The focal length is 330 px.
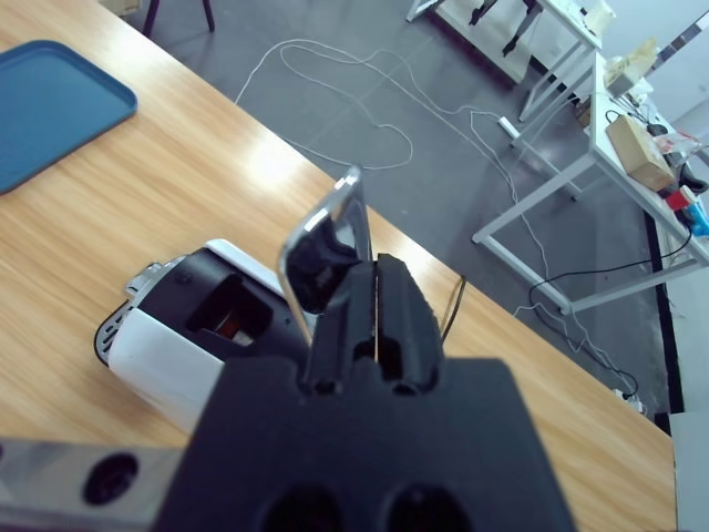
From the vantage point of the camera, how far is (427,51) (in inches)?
105.06

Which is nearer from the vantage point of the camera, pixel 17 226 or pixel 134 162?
pixel 17 226

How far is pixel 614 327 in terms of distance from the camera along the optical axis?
2108 mm

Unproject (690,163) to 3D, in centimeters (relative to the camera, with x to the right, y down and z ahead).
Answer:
(149.6, -54.4, 145.6)

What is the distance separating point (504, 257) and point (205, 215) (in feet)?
5.77

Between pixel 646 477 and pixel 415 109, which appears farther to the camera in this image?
pixel 415 109

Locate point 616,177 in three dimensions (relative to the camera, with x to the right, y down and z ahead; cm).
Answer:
(100.2, -41.4, 129.3)

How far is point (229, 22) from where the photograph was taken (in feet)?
5.79

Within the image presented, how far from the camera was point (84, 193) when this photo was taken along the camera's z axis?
37.9cm

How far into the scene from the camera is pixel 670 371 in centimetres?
214.3

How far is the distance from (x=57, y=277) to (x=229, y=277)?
0.28 meters

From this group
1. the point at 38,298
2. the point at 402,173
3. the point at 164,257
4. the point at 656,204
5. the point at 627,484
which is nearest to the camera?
the point at 38,298

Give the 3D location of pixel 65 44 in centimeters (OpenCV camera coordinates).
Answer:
(-42.4, -33.8, 44.5)

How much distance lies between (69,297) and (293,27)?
230.0 cm

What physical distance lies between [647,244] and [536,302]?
6.565 ft

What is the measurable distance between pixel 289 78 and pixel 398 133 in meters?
0.68

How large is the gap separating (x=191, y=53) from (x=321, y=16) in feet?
3.56

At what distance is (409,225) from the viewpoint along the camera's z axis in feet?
5.60

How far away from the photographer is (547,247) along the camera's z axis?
2.19 meters

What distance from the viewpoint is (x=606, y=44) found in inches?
116.16

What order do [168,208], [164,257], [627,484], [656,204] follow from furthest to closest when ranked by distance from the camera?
[656,204], [627,484], [168,208], [164,257]

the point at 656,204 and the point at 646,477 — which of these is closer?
the point at 646,477

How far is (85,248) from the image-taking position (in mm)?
356
